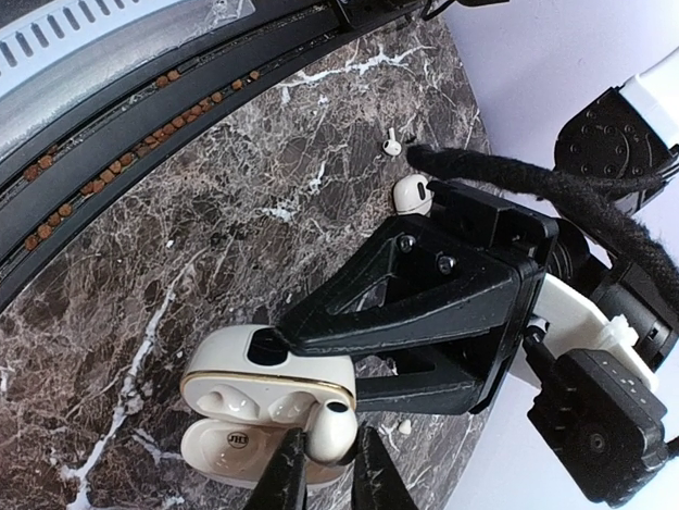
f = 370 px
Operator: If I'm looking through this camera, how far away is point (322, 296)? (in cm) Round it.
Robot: Point (322, 296) is at a depth of 12 centimetres.
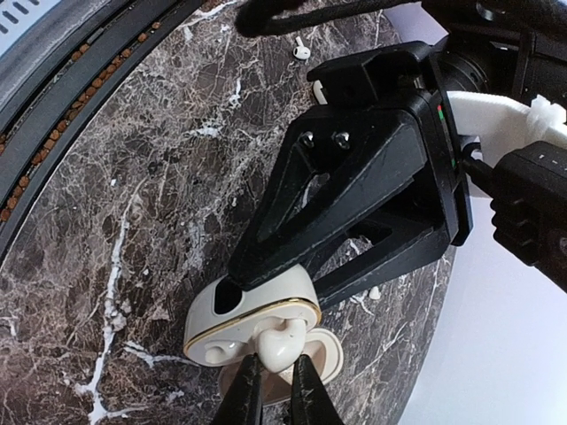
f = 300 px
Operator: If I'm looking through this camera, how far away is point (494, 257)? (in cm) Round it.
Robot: Point (494, 257) is at a depth of 59 centimetres.
